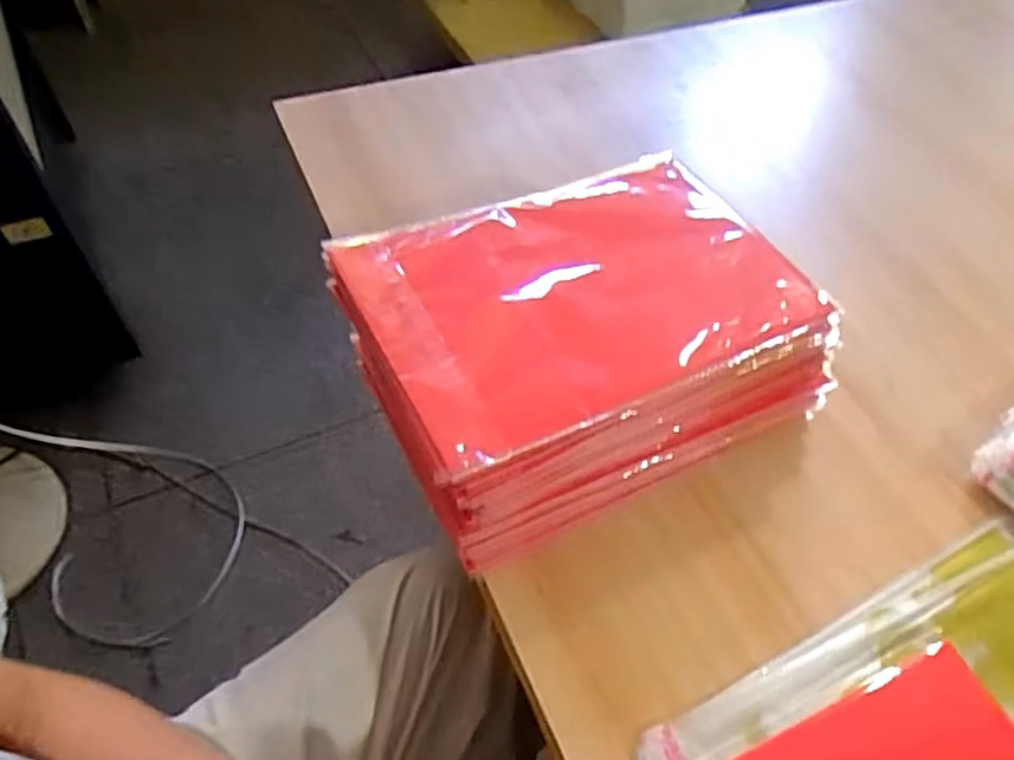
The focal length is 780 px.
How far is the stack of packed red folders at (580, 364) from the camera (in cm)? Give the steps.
Edge pixels: (419, 488), (819, 288)
Actual span ≈ 33.0 cm
Apparent span = √((819 − 419)² + (488 − 288)²) = 447 px
Depth = focal length × actual span / apparent span = 780 × 33.0 / 447 = 57.6 cm
